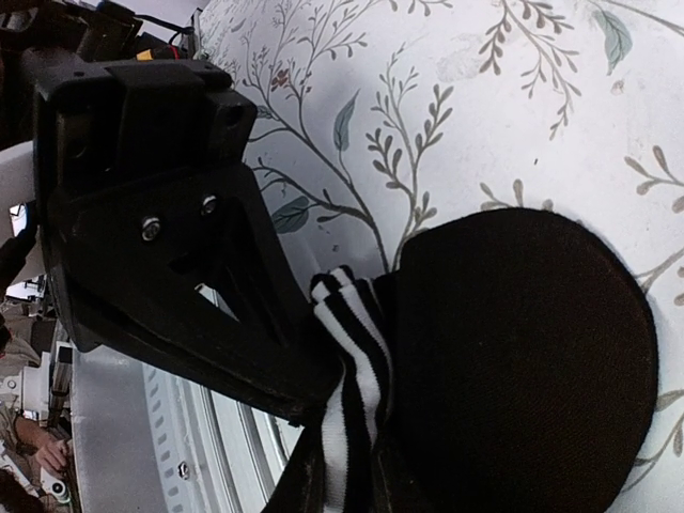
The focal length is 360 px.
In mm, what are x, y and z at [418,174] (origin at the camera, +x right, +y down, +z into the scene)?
(23, -25, 111)

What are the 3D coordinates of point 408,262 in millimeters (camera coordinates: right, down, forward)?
(19, 2, 103)

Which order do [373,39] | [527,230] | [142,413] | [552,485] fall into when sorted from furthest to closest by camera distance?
[142,413], [373,39], [527,230], [552,485]

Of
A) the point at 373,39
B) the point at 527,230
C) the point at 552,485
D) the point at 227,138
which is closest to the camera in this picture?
the point at 552,485

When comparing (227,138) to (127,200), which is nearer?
(127,200)

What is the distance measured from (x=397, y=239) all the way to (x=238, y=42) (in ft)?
0.824

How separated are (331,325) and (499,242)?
4.9cm

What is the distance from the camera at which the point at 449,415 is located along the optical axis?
0.082 m

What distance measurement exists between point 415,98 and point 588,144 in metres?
0.063

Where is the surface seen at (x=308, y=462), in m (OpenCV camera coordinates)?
(-0.008, 0.045, 0.070)

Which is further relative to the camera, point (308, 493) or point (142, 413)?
point (142, 413)

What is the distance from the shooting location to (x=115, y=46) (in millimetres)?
279

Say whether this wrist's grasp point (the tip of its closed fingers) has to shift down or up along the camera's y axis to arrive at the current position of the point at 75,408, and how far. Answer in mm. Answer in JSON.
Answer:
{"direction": "down", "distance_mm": 188}

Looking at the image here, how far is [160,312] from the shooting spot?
0.252 feet

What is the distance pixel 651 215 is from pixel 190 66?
0.131 metres

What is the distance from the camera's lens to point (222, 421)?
0.150 metres

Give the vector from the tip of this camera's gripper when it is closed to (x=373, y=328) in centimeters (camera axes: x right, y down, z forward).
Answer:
(0.7, -3.2, 0.2)

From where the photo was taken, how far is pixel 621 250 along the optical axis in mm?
67

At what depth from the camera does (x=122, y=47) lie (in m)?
0.287

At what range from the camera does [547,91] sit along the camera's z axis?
8.6 centimetres

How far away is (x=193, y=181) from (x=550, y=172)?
0.098 metres

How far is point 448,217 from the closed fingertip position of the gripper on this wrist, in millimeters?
69

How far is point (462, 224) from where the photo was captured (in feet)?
0.313

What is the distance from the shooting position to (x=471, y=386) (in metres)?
0.081

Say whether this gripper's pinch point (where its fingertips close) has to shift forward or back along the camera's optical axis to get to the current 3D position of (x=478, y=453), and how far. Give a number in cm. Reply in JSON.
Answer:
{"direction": "back", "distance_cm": 1.9}

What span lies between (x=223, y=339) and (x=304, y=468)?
0.035 metres

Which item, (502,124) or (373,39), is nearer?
(502,124)
